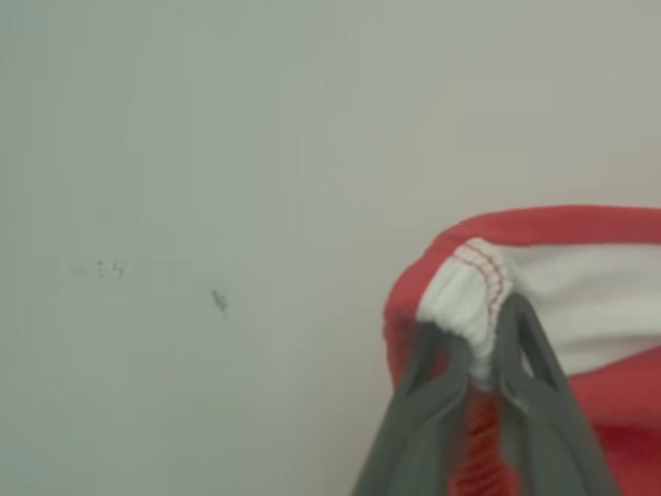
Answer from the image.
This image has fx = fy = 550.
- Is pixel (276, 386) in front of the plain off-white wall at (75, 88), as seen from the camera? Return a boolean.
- False
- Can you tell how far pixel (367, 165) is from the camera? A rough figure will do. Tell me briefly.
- Close to 21 centimetres.
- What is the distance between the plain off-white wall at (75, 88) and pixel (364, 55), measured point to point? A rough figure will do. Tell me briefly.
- It comes to 9 centimetres.
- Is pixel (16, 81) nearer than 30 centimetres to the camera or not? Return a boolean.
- True
